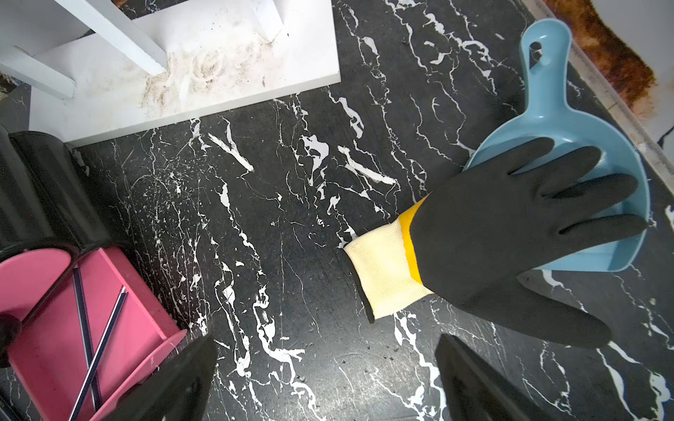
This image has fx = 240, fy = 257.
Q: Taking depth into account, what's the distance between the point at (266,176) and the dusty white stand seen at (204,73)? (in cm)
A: Approx. 15.1 cm
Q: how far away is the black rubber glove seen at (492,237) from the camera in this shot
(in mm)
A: Approx. 202 mm
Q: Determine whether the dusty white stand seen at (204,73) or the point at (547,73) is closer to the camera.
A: The point at (547,73)
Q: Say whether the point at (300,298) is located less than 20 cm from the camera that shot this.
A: No
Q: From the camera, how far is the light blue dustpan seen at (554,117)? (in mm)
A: Approx. 209 mm
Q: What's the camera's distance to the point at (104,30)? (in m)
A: Approx. 0.252 m
